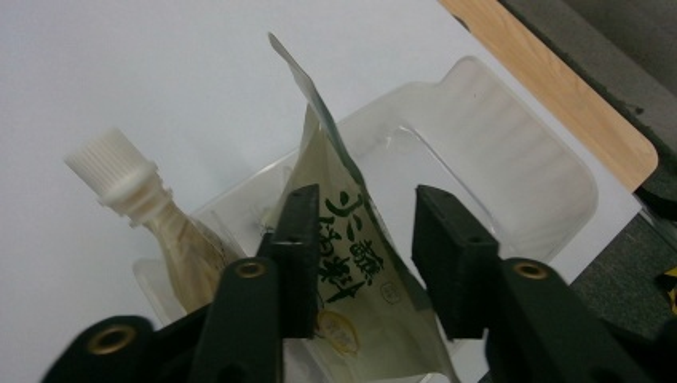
How much farther into the scene does the spot at column 636, row 106 lie than the spot at column 34, row 259, in millimeters?
Answer: 924
How much farther into the scene does the spot at column 526, row 88 lie than the spot at column 176, row 225, in millimeters?
Answer: 234
How much farther into the scene does the spot at column 631, row 208 lie than the spot at column 64, row 195, in millimeters?
Answer: 54
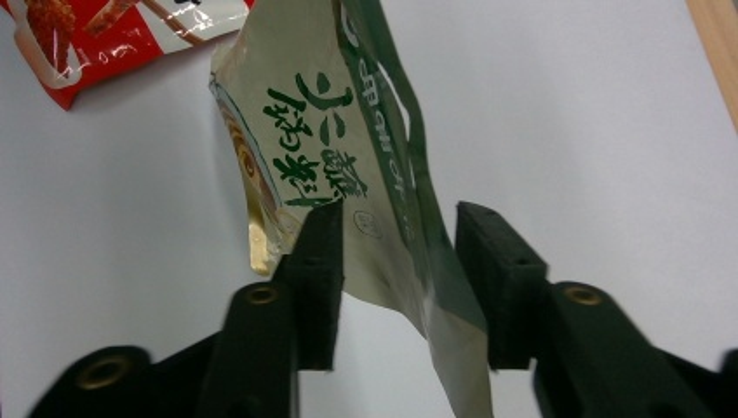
How much farther into the scene does the spot at column 726, row 319 lie than the spot at column 129, row 331, in millimeters?
Answer: 67
How much farther into the scene does the spot at column 557, row 269 lie than the spot at column 576, row 288, in millimeters?
Answer: 178
